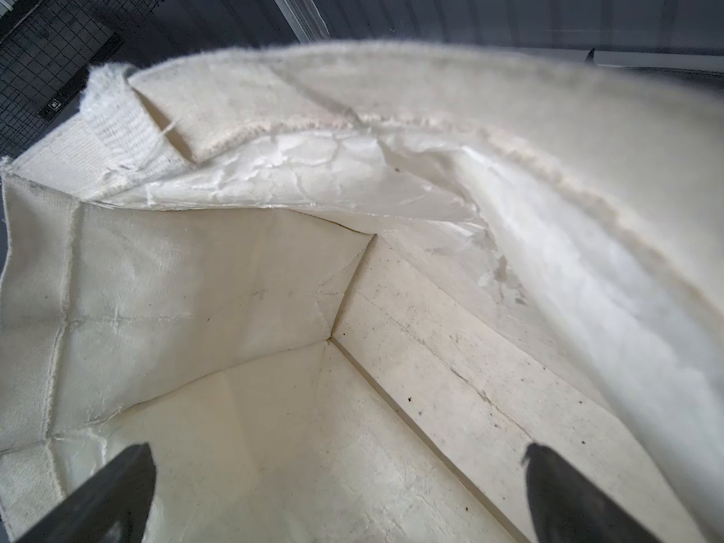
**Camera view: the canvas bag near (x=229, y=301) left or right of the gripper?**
left

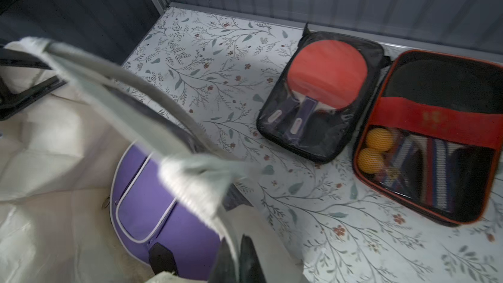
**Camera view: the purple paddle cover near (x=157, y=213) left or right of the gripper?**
left

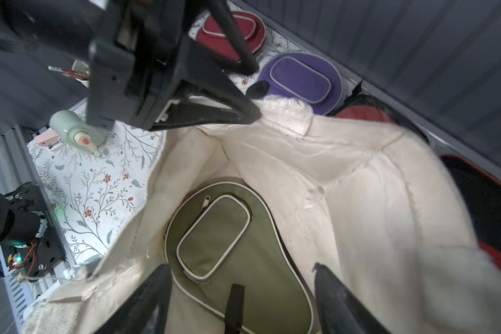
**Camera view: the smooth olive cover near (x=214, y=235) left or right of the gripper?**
left

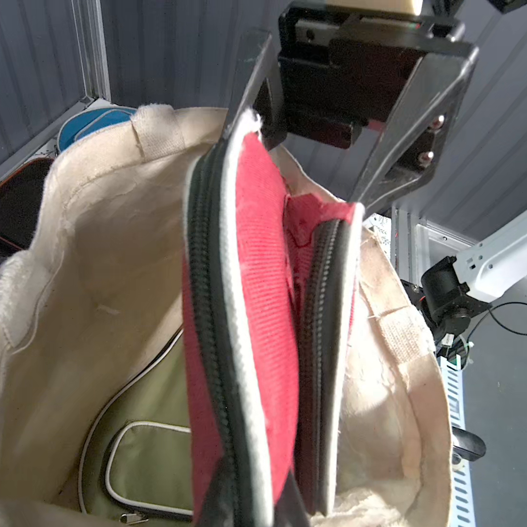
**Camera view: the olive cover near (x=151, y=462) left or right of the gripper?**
left

